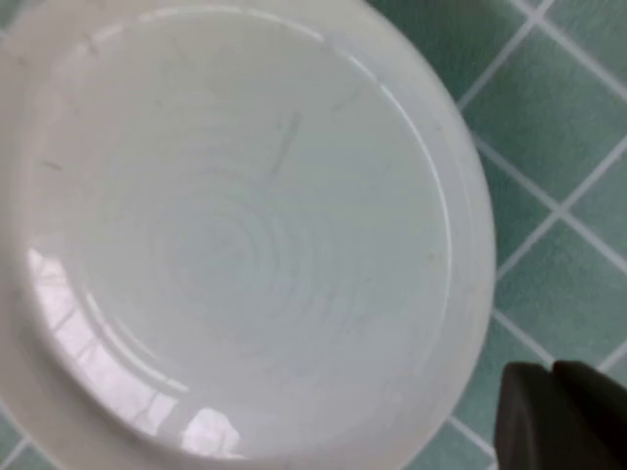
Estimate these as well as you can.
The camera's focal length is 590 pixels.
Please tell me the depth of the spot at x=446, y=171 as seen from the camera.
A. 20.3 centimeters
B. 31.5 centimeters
A.

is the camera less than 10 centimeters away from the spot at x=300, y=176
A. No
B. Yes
A.

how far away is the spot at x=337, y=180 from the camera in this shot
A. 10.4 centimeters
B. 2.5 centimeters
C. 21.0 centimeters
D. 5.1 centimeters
C.

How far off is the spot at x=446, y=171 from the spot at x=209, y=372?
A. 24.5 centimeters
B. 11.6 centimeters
B.

